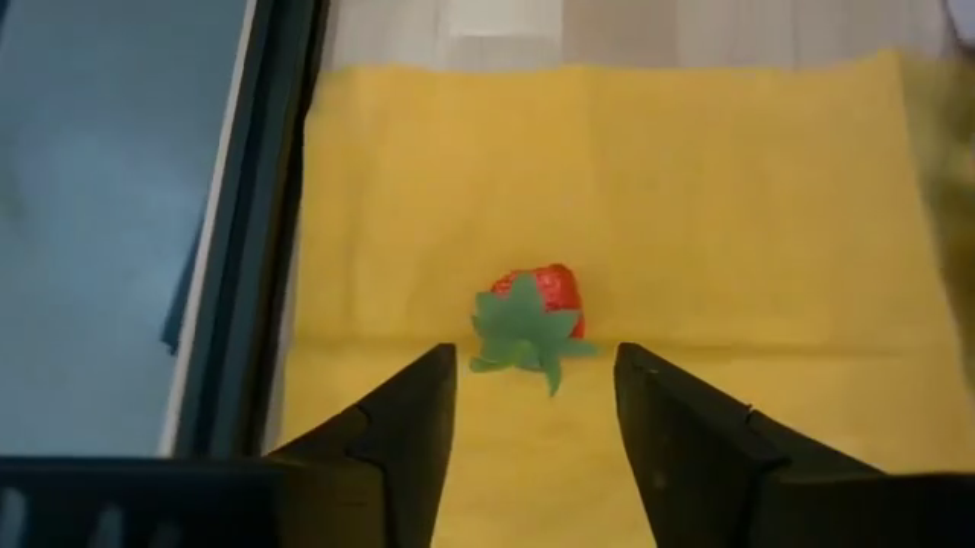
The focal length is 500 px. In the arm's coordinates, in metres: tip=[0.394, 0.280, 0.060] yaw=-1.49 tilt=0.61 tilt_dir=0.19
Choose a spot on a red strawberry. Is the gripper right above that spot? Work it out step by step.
Red strawberry: pixel (537, 317)
Where the gripper would land: (535, 382)
Offset right in the image: about 0.000 m
Offset up in the image: about 0.018 m
Image right, in the arm's axes = (cos(yaw), sin(yaw)) = (cos(-1.49), sin(-1.49)) = (0.081, -0.997)
Image up, in the arm's axes = (-sin(yaw), cos(yaw)) = (0.997, 0.081)
Move = offset right * image right + offset up * image up = 0.000 * (0.081, -0.997) + 0.018 * (0.997, 0.081) = (0.018, 0.001) m
New position = tip + move = (0.394, 0.280) + (0.018, 0.001) = (0.412, 0.281) m
Length of the move = sqrt(0.018^2 + 0.001^2) = 0.018 m
Lined up (within 0.02 m)? 0.018 < 0.02, so yes
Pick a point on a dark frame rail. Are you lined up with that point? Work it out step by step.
Dark frame rail: pixel (252, 229)
Where the gripper would land: (535, 382)
Offset right in the image: about -0.100 m
Offset up in the image: about 0.053 m
Image right, in the arm's axes = (cos(yaw), sin(yaw)) = (cos(-1.49), sin(-1.49)) = (0.081, -0.997)
Image up, in the arm's axes = (-sin(yaw), cos(yaw)) = (0.997, 0.081)
Move = offset right * image right + offset up * image up = -0.100 * (0.081, -0.997) + 0.053 * (0.997, 0.081) = (0.045, 0.104) m
New position = tip + move = (0.394, 0.280) + (0.045, 0.104) = (0.439, 0.384) m
Length of the move = sqrt(0.045^2 + 0.104^2) = 0.113 m
Lined up (within 0.02 m)? 0.113 >= 0.02, so no
